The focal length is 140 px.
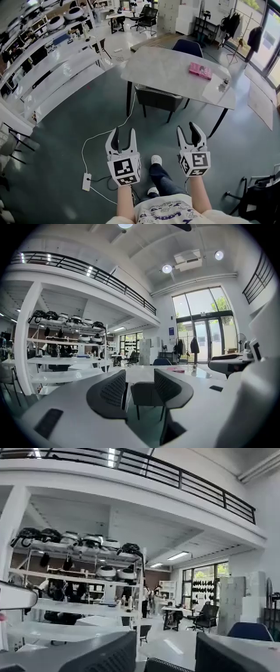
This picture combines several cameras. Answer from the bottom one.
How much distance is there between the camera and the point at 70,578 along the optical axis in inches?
70.20

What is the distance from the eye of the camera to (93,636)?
6.002ft

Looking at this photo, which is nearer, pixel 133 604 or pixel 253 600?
pixel 133 604

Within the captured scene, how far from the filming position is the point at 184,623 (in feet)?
15.776

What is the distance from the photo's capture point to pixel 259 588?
2565mm

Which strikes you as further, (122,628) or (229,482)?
(229,482)

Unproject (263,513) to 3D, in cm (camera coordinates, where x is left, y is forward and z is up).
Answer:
(-352.6, 289.7, 144.5)

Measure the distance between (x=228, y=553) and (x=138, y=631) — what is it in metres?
3.893

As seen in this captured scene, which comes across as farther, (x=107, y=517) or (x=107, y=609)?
(x=107, y=517)

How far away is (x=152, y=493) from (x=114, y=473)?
677 mm

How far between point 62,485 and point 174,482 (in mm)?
2108

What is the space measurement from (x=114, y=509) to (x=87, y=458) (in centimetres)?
122.6

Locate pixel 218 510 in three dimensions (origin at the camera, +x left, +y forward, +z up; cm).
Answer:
(-155.6, 237.5, 104.4)

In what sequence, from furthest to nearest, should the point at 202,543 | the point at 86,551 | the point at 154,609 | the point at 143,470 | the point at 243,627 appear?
the point at 154,609, the point at 202,543, the point at 143,470, the point at 86,551, the point at 243,627

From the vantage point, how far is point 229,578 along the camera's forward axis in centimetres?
348.5

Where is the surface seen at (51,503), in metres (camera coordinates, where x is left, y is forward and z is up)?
(1.945, 2.687, 1.201)

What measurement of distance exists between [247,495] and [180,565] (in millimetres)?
3925

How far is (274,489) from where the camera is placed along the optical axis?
254.3 centimetres

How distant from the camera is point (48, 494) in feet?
6.483

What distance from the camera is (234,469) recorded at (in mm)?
3278

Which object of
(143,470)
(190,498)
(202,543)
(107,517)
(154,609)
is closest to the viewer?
(190,498)

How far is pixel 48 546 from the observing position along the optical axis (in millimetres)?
1883

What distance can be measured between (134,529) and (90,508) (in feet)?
4.057
